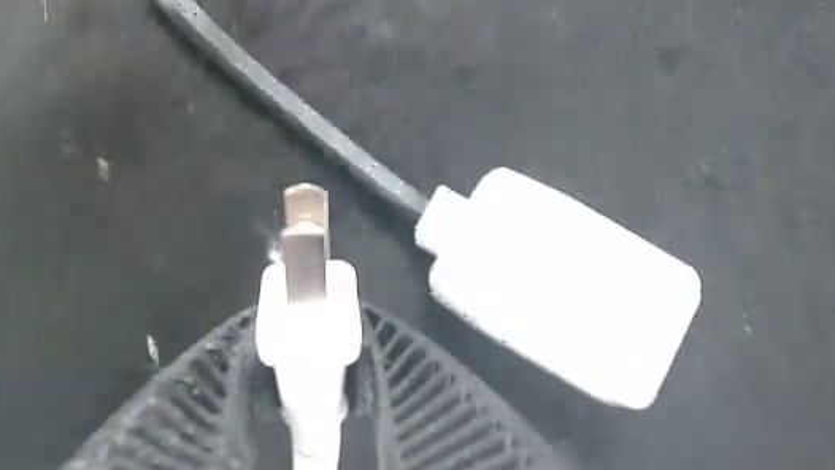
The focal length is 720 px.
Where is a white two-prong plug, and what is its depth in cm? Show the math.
Pixel: (308, 305)
Opposite edges: (256, 344), (361, 344)
Size in the image = 361 − 256 = 105 px
True size ≈ 1.7 cm
Depth = focal length × true size ÷ size in the image = 720 × 1.7 ÷ 105 = 11.7 cm
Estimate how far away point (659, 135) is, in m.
0.171
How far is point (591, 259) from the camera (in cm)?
14.4
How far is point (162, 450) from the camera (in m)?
0.091
